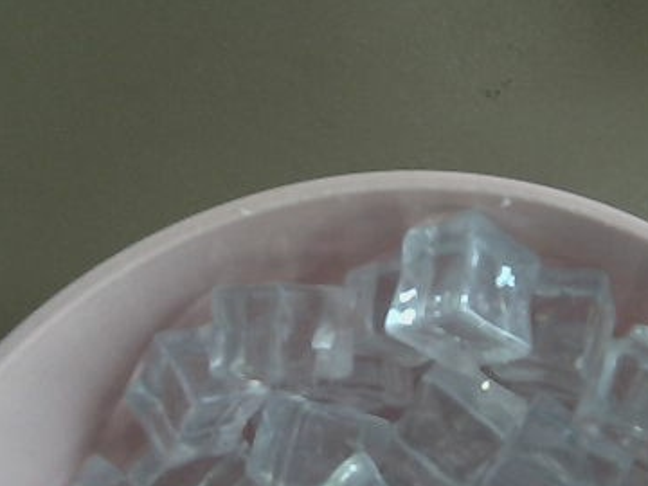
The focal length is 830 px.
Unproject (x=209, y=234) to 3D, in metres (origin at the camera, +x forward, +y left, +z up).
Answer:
(0.150, 0.020, 0.001)

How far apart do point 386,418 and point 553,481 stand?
1.46 inches

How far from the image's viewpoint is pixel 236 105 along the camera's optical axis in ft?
0.844

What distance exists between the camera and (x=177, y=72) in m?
0.259

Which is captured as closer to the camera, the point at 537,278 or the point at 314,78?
the point at 537,278

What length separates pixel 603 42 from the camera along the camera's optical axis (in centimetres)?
26.5

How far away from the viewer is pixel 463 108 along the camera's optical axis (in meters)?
0.259

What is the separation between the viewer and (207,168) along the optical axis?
253 millimetres

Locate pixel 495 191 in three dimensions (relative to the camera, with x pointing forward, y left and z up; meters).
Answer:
(0.152, -0.032, 0.009)

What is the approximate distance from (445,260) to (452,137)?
0.331ft

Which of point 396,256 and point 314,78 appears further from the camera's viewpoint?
point 314,78

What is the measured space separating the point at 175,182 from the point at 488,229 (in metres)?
0.121

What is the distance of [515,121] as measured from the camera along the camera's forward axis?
259mm

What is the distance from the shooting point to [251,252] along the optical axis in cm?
16.2

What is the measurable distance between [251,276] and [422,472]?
0.056 metres

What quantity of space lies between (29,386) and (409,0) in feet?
0.562

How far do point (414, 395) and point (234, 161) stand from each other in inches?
4.21

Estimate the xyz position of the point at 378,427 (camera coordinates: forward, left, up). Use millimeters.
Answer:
(179, -12, -40)

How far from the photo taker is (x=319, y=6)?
26.4 cm

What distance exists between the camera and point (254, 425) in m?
0.182

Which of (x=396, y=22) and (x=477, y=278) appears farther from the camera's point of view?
(x=396, y=22)
